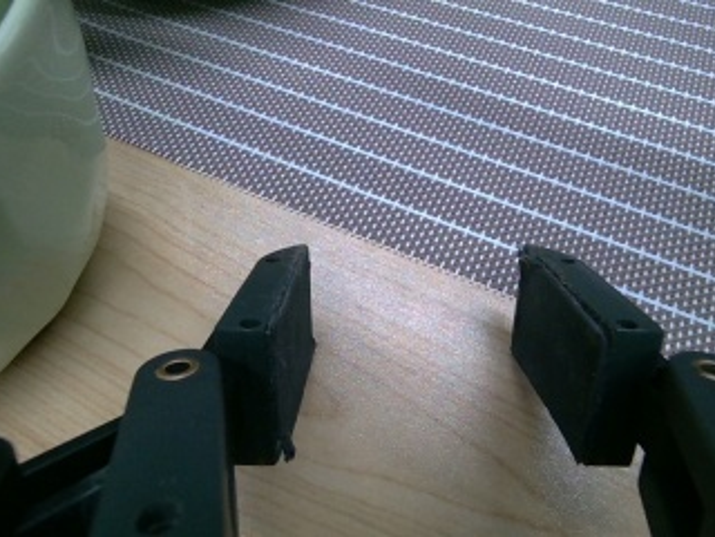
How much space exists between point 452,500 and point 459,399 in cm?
2.0

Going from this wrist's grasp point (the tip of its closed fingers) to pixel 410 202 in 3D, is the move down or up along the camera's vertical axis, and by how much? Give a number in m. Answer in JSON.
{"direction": "up", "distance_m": 0.024}

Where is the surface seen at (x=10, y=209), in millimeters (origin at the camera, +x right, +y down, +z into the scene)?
(-48, -8, 68)

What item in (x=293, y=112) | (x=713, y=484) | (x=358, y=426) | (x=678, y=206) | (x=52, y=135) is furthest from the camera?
(x=293, y=112)

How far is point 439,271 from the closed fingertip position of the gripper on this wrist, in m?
0.011

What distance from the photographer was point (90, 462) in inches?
2.48

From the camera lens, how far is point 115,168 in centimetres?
13.7

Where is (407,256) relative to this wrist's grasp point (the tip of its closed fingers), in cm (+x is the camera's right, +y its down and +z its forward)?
(0.0, -1.0, 0.8)

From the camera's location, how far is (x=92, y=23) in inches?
6.69

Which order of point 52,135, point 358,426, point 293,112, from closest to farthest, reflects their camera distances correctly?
point 52,135, point 358,426, point 293,112

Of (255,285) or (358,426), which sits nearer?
(255,285)

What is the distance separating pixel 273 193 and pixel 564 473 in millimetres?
95

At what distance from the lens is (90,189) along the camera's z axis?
0.280ft

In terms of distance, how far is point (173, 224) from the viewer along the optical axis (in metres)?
0.127

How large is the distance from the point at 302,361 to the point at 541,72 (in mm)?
121

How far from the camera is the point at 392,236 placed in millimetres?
123

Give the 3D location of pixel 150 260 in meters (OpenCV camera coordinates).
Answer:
(-0.051, -0.002, 0.122)

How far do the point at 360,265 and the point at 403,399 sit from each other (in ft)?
0.112

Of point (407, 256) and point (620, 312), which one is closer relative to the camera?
point (620, 312)

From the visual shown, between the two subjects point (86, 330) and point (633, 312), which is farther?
point (86, 330)

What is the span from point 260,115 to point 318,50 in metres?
0.033

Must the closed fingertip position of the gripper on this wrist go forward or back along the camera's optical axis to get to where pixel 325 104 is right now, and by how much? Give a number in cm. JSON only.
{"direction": "forward", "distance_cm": 3.5}

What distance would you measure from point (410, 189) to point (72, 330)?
8.9cm

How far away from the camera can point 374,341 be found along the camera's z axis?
0.110m

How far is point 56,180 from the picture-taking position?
0.247ft

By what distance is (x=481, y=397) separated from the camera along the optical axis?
103mm

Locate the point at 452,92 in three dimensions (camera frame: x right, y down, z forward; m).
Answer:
(0.029, -0.054, 0.148)
